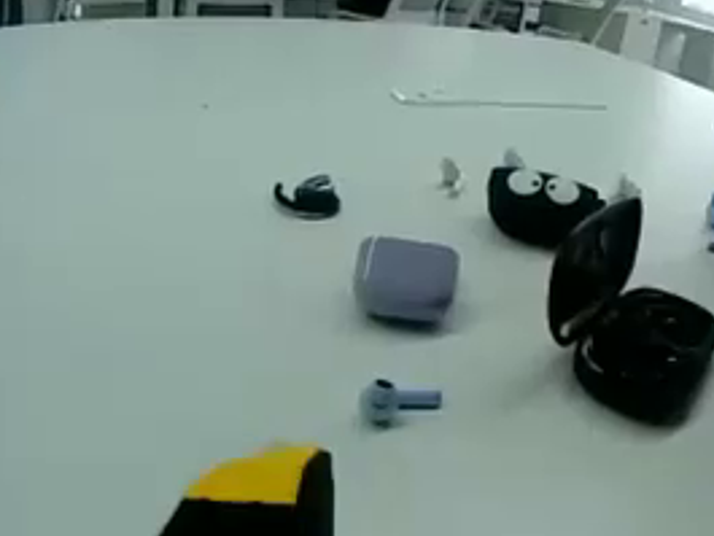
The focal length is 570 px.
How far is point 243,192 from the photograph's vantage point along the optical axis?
377 millimetres

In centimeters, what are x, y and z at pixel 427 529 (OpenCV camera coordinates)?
(1.7, 8.6, 17.4)

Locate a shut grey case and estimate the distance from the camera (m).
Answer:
[405,281], 0.260 m

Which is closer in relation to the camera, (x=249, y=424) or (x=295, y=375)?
(x=249, y=424)

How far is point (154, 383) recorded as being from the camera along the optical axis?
0.225 metres

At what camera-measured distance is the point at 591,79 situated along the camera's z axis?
2.724 feet

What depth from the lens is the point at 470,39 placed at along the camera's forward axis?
1.035 meters

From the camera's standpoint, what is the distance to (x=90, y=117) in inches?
19.02

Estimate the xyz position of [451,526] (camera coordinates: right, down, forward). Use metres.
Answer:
(0.025, 0.086, 0.174)

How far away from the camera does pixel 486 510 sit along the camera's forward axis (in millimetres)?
180

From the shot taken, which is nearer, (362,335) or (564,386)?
(564,386)

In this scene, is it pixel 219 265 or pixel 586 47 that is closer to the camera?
pixel 219 265

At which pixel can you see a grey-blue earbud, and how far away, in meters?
(394, 399), 0.212 meters

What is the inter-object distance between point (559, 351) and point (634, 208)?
8.0 centimetres

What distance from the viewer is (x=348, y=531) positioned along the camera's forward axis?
17.3 cm

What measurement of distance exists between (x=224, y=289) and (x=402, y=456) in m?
0.129

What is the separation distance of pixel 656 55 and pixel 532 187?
471.1 cm

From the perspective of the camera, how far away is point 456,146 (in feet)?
1.600

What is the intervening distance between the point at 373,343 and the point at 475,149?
280 mm
